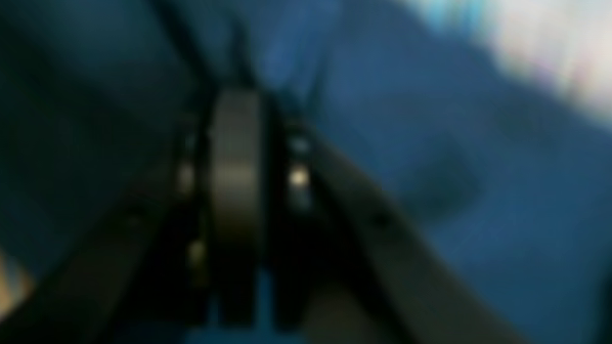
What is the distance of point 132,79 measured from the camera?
0.15 metres

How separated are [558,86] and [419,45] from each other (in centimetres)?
4.9

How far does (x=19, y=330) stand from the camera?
58 millimetres

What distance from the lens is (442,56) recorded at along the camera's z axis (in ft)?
0.58

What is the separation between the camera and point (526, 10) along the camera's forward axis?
19.6 centimetres

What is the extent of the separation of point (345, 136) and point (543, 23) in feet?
0.28

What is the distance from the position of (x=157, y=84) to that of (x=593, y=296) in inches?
5.73

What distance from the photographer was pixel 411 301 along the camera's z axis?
2.62 inches

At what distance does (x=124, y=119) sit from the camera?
15.4cm

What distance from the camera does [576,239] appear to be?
0.18 meters

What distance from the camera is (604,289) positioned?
0.593ft

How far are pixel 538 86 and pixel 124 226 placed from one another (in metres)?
0.15

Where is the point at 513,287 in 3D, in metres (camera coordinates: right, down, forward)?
(0.061, 0.034, 0.175)

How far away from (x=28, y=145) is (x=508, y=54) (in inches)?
5.92

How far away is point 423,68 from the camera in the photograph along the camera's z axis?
0.17 meters

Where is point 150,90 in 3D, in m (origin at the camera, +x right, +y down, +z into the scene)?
(-0.044, -0.023, 0.154)

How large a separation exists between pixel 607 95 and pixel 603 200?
0.04 metres

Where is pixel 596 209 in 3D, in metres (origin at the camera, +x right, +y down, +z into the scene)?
(0.086, 0.011, 0.178)
